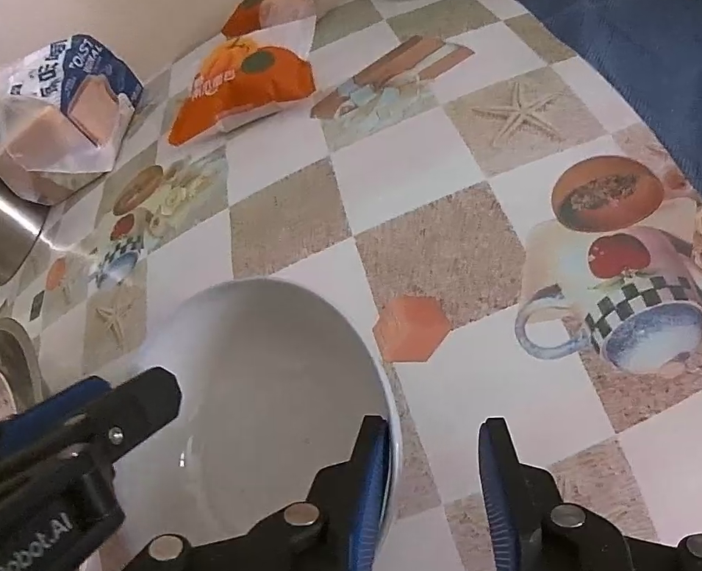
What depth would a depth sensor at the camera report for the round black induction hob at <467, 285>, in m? I can't spot any round black induction hob.
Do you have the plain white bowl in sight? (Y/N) Y
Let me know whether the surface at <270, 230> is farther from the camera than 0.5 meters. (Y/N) N
